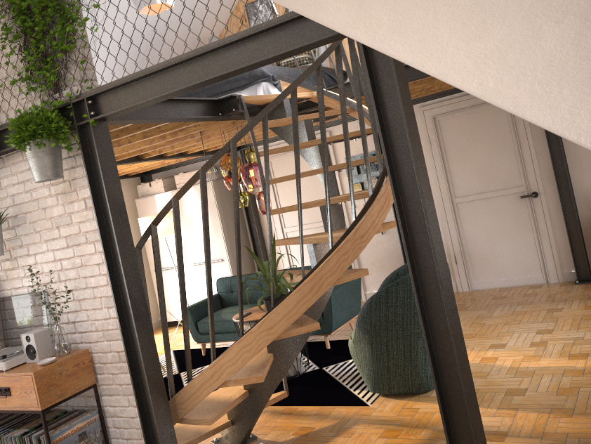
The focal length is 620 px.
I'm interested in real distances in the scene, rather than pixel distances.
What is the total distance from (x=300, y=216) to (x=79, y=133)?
144cm

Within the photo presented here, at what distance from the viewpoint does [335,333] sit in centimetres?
700

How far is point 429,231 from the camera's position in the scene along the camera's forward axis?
9.00 ft

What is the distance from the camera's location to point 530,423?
388 cm

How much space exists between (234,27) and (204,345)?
440 centimetres

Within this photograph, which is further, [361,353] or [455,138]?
[455,138]

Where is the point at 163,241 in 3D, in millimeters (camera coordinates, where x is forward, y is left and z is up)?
(9219, 1964, -285)

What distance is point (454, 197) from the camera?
7535mm

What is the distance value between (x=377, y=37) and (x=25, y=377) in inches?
140

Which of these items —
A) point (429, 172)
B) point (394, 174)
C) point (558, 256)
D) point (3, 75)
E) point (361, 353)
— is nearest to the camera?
point (394, 174)

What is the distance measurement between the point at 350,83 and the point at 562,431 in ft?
9.66

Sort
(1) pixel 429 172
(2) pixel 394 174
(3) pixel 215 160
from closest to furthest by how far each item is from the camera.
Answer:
(2) pixel 394 174 < (3) pixel 215 160 < (1) pixel 429 172

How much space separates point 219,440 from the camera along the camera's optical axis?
462cm

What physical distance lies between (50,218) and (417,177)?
2579 millimetres

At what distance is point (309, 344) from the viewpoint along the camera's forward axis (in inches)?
267

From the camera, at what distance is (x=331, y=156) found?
824cm

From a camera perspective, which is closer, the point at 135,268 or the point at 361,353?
the point at 135,268

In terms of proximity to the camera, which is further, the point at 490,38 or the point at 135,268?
the point at 135,268

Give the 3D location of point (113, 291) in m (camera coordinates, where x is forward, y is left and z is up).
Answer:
(3.79, 1.11, -0.42)

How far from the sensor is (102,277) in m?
3.95

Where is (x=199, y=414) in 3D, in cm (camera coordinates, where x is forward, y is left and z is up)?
(400, 61, -121)

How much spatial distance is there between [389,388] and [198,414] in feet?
4.92

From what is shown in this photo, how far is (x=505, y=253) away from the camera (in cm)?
737
